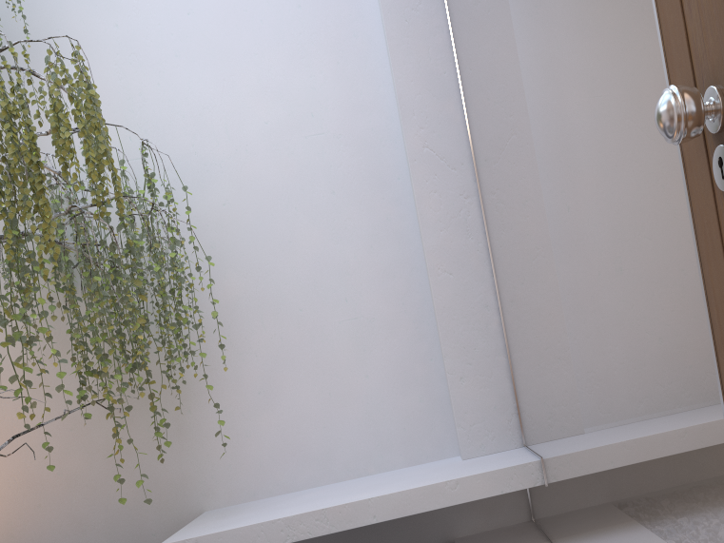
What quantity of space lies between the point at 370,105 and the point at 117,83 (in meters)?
1.10

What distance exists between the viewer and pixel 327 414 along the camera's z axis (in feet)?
12.6

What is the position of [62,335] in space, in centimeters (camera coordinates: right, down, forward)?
(-127, 30, 395)

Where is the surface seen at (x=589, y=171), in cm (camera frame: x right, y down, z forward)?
(47, -22, 168)

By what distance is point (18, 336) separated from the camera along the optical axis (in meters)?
3.06

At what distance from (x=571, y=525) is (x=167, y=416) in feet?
6.59

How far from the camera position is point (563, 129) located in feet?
6.12

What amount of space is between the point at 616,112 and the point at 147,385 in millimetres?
2952

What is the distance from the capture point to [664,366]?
1.35 m

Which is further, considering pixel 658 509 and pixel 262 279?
pixel 262 279

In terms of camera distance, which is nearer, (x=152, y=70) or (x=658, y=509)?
(x=658, y=509)

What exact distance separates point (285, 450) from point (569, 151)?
7.95ft

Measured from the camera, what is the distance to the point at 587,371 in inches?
78.7

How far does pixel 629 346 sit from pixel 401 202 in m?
2.45

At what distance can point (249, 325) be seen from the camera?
391cm

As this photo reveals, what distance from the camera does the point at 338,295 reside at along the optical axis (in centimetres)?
391

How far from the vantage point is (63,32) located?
13.5ft

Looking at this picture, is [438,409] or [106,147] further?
[438,409]

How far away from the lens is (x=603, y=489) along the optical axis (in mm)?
2014

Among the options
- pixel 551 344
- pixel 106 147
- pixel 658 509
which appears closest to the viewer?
pixel 658 509

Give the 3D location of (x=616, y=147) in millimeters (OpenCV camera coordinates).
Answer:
(460, -235, 1455)

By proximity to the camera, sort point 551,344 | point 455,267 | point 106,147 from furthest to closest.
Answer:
point 455,267 > point 106,147 > point 551,344

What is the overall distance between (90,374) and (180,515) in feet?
2.82
